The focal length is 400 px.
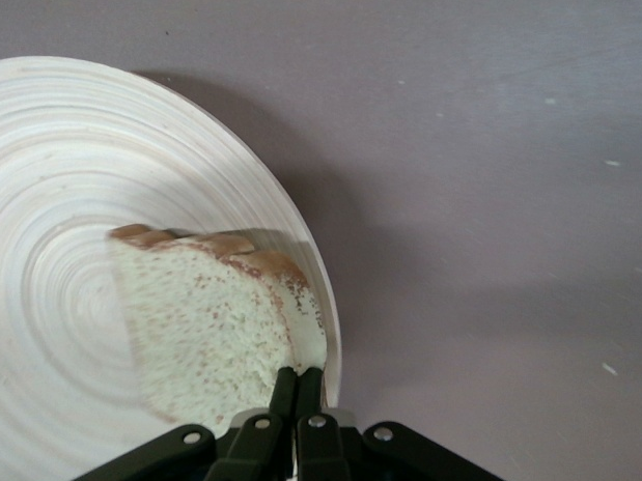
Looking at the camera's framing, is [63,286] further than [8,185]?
Yes

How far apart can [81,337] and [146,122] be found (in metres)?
0.155

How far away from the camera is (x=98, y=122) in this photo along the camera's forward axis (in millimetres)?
207

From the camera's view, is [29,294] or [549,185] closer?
[549,185]

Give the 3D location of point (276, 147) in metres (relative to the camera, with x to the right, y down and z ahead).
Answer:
(-0.025, -0.052, 0.225)

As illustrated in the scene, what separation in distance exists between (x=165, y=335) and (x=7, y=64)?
0.490 feet

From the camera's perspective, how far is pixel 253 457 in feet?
0.327

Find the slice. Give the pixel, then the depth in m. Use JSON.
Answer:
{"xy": [199, 326], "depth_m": 0.188}

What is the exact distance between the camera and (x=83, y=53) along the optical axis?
0.231m

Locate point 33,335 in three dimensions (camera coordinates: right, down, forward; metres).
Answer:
(-0.192, 0.064, 0.268)

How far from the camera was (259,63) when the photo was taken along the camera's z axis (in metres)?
0.216

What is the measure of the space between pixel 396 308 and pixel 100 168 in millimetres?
185

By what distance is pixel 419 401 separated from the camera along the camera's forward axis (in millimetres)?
247

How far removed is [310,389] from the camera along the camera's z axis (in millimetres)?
140

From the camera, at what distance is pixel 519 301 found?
0.729ft

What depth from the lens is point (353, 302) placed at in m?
0.238

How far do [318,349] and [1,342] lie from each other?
24.0 cm

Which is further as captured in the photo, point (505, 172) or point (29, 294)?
point (29, 294)
